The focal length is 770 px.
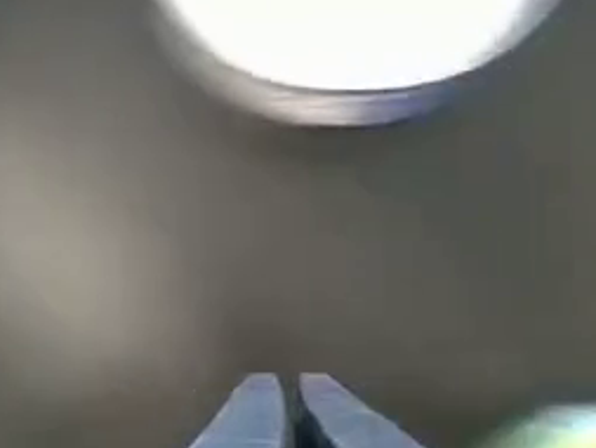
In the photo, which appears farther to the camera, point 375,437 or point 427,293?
point 427,293

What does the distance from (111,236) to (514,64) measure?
11.3cm

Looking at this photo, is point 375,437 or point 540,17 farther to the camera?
point 540,17

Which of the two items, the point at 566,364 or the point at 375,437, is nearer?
the point at 375,437

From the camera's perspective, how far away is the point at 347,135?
0.200 m

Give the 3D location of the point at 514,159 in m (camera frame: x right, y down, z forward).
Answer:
(0.055, -0.016, 0.205)

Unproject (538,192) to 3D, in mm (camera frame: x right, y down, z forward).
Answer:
(62, -8, 205)

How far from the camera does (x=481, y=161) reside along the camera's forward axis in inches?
8.04

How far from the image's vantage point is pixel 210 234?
19.3cm

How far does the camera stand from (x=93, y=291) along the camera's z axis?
18.7cm

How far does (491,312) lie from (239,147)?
3.03 inches

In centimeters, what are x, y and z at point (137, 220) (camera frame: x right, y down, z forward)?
(-4.1, -0.1, 19.1)

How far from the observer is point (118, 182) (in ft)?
0.627

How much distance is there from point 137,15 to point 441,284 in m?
0.103

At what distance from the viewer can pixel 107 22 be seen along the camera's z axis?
19.4cm

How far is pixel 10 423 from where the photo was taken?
179 millimetres

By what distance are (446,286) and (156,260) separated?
7.4 centimetres

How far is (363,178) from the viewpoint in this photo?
0.654 feet

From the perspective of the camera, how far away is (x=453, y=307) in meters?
0.198

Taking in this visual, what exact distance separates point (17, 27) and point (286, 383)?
11.2 cm

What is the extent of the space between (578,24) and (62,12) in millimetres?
134
